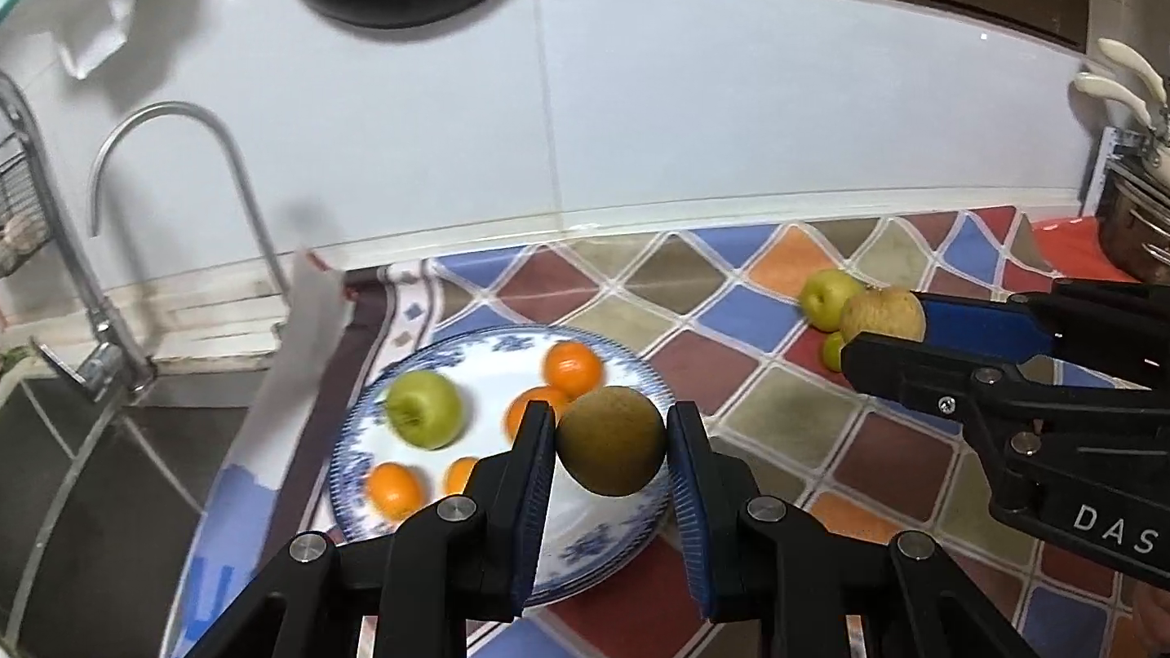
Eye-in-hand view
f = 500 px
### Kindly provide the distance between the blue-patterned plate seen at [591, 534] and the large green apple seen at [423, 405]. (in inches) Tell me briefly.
About 4.7 inches, straight-line.

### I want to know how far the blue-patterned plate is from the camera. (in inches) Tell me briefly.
Roughly 9.2 inches from the viewpoint.

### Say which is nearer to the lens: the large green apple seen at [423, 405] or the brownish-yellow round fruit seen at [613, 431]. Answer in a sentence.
I'd say the brownish-yellow round fruit.

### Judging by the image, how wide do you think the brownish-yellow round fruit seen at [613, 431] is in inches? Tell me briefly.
Maybe 1.0 inches.

